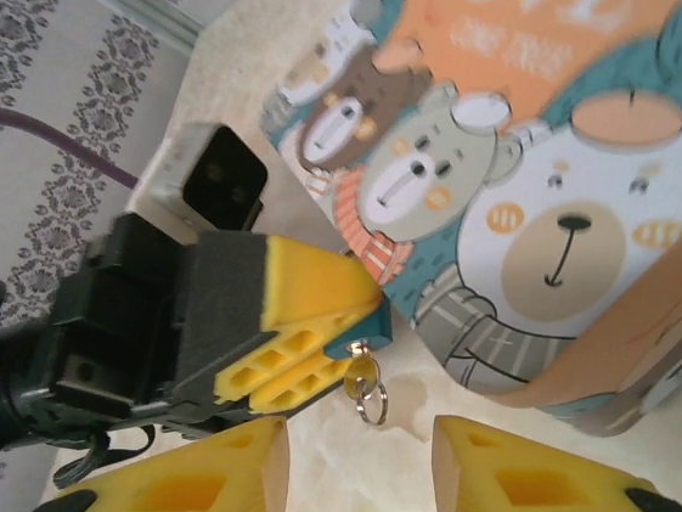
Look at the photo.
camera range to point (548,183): 11 cm
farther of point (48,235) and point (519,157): Point (48,235)
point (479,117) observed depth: 13 cm
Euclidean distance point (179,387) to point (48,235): 61 cm
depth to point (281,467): 9 cm
